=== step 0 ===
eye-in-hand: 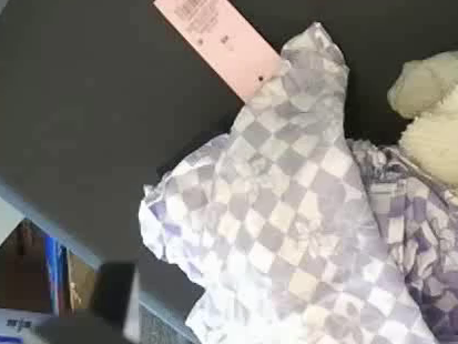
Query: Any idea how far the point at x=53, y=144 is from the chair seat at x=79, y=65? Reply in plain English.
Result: The distance from the point at x=53, y=144 to the chair seat at x=79, y=65 is 7.3 cm.
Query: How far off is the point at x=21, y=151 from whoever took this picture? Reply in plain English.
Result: The distance from the camera to the point at x=21, y=151 is 65.7 cm.
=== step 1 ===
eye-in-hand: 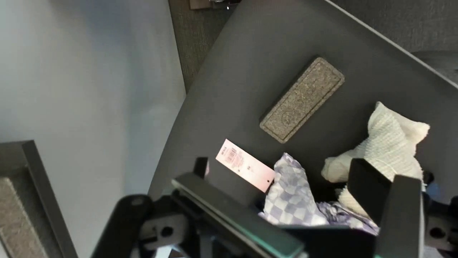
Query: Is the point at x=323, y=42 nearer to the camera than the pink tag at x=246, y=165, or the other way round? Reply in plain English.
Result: Between the point at x=323, y=42 and the pink tag at x=246, y=165, the nearer to the camera turns out to be the point at x=323, y=42.
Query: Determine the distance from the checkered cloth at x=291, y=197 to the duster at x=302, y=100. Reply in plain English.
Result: In the real scene, the checkered cloth at x=291, y=197 and the duster at x=302, y=100 are separated by 14.2 cm, point to point.
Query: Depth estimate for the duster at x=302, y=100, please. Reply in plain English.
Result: Judging by eye, the duster at x=302, y=100 is 38.5 cm from the camera.
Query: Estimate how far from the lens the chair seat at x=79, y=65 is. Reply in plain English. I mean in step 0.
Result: In camera coordinates, the chair seat at x=79, y=65 has a depth of 61.3 cm.
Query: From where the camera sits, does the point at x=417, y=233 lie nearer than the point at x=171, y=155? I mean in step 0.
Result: yes
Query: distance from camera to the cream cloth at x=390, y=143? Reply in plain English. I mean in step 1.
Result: In camera coordinates, the cream cloth at x=390, y=143 has a depth of 34.2 cm.
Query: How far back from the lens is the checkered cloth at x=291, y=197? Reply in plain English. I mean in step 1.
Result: From the lens, the checkered cloth at x=291, y=197 is about 37.8 cm away.
